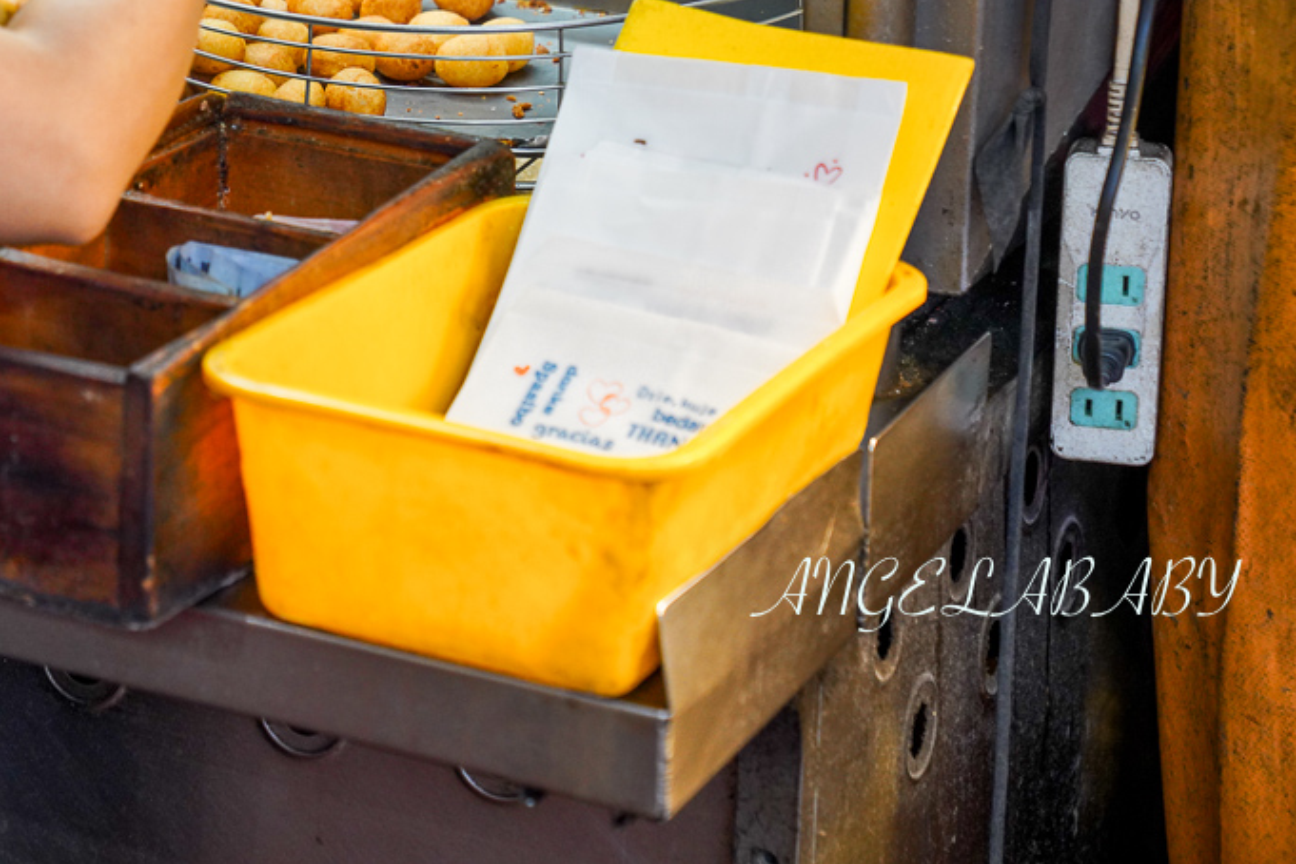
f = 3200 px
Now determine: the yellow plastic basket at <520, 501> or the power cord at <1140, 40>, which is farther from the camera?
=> The power cord
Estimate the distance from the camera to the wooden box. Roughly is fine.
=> 1.7 m
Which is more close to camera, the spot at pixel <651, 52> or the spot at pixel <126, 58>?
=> The spot at pixel <126, 58>
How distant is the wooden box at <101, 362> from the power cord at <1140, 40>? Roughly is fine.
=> 0.7 m
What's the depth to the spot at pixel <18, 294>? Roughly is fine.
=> 1.7 m
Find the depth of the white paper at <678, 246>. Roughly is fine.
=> 1.7 m
